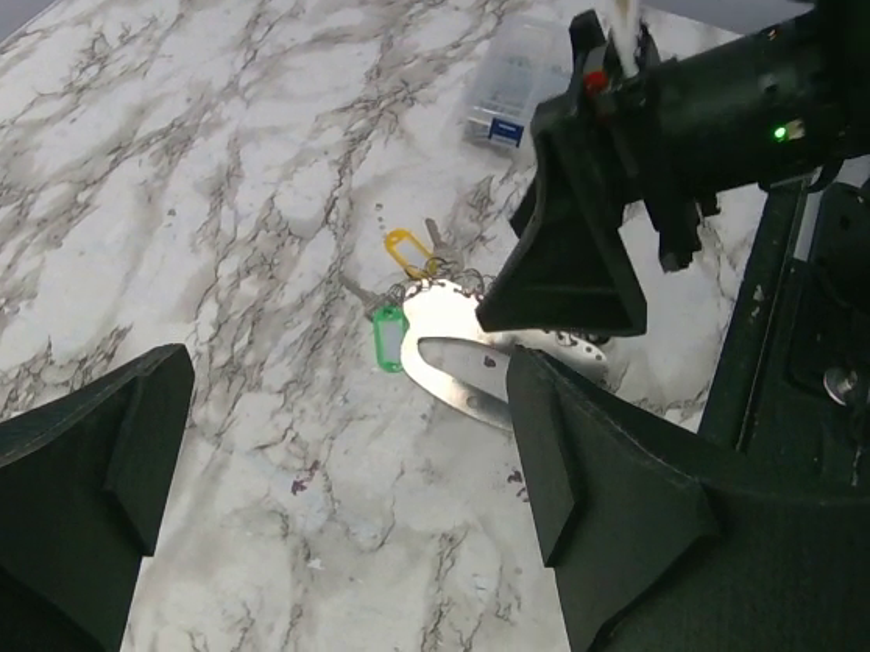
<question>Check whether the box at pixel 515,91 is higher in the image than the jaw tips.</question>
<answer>Yes.</answer>
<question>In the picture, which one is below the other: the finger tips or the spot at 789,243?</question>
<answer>The finger tips appear below the spot at 789,243 in the picture.</answer>
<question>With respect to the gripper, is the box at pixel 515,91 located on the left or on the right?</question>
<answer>Confirmed: right.</answer>
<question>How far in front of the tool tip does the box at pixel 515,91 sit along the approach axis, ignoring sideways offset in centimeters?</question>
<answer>36.0 cm or so.</answer>
